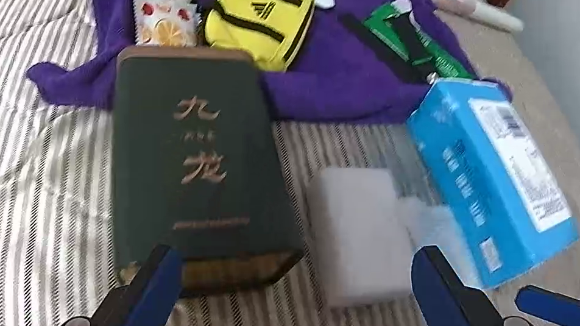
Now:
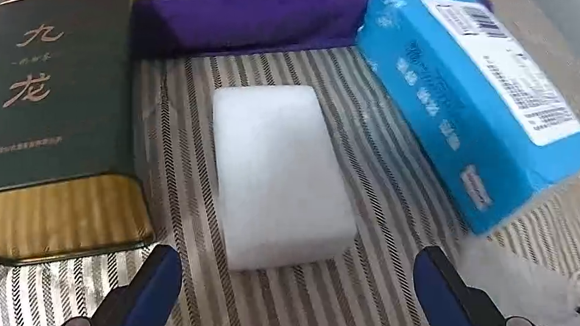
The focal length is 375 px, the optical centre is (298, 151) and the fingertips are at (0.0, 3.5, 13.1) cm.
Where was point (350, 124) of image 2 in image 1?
[401, 195]
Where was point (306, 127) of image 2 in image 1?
[384, 205]
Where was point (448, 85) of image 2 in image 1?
[482, 179]
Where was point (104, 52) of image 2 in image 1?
[257, 136]
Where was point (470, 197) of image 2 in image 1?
[485, 261]
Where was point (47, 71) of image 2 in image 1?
[218, 151]
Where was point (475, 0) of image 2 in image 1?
[504, 97]
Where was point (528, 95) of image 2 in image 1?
[536, 190]
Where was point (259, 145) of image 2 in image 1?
[353, 217]
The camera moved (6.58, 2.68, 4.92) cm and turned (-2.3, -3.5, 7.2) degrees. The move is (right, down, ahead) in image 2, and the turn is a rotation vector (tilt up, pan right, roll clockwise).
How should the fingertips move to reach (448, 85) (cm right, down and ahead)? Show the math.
In image 1: (482, 179)
Lens distortion: too large to triangulate
Depth by eye ≈ 17.8 cm
Right of the camera ≈ 7.7 cm
Down from the camera ≈ -3.3 cm
From the fingertips = (right, down, depth) - fingertips = (7.7, -3.3, 17.8) - (0.0, 3.5, 13.1) = (7.7, -6.8, 4.7) cm
Between the fingers? no
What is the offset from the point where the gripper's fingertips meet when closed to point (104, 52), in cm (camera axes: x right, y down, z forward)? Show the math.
In image 1: (257, 136)
Lens distortion: too large to triangulate
Depth by eye ≈ 12.5 cm
Right of the camera ≈ -7.3 cm
Down from the camera ≈ -3.8 cm
From the fingertips = (right, down, depth) - fingertips = (-7.3, -3.8, 12.5) - (0.0, 3.5, 13.1) = (-7.3, -7.3, -0.6) cm
Between the fingers? no
